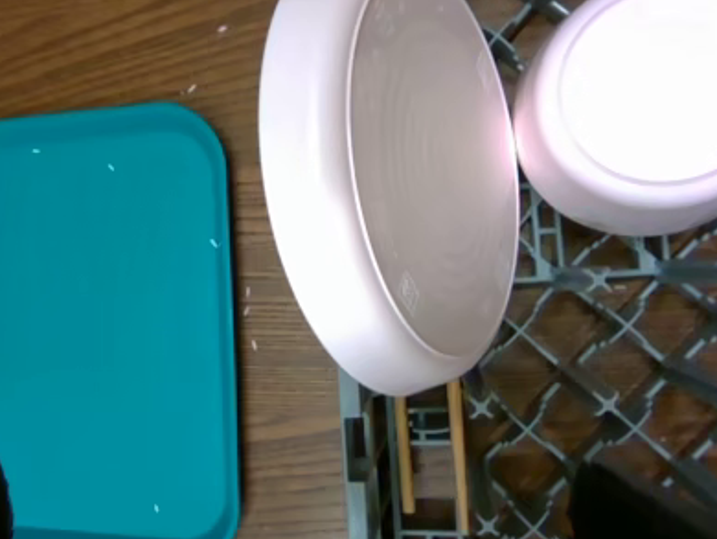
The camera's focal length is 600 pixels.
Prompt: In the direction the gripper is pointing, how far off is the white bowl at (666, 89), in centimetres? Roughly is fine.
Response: The white bowl at (666, 89) is 17 centimetres ahead.

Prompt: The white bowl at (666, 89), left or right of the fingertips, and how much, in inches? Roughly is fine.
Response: My estimate is 6 inches to the right.

